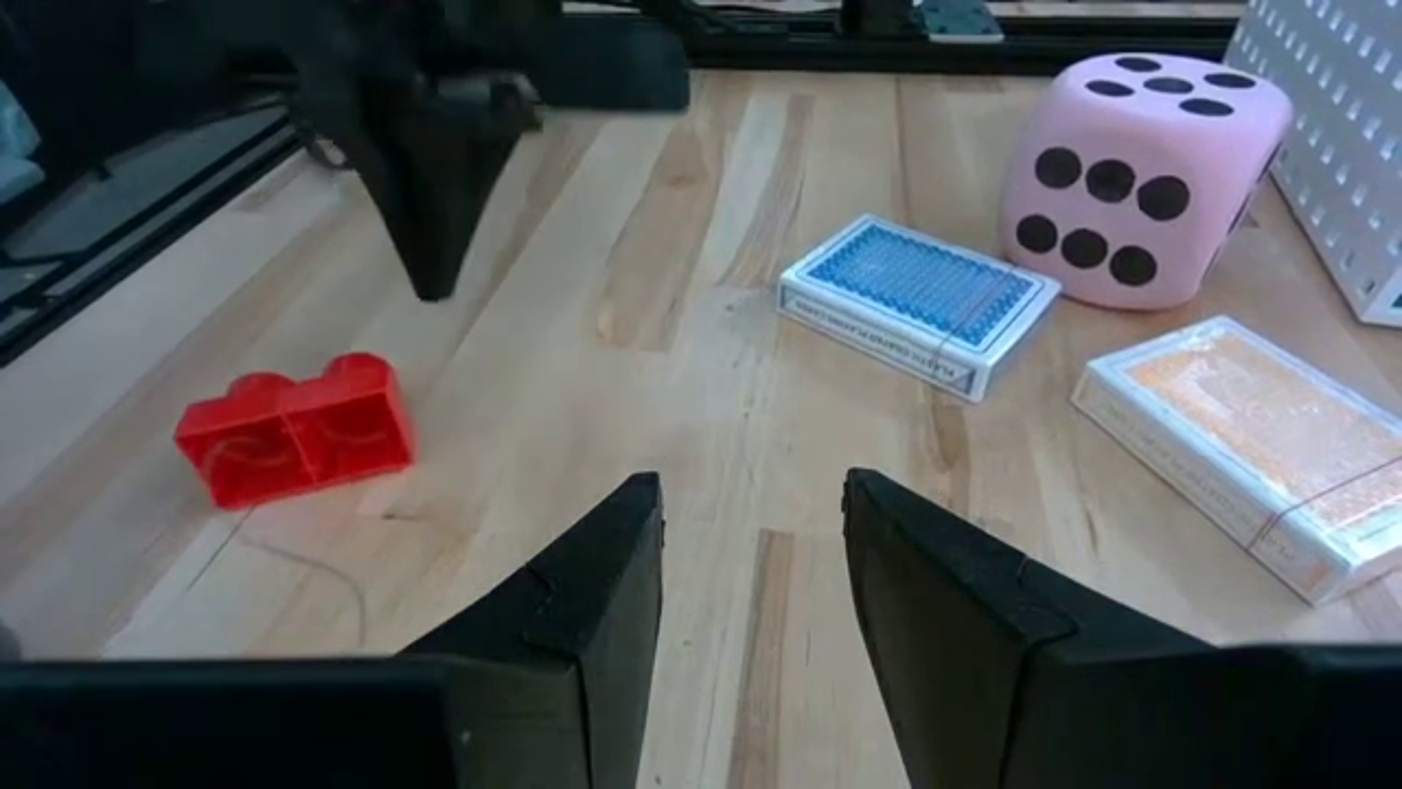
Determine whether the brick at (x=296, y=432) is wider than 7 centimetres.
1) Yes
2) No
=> 2)
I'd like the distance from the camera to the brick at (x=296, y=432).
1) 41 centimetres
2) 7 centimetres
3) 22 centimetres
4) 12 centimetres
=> 3)
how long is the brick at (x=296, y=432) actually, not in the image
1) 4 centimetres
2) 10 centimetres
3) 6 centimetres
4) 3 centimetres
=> 3)
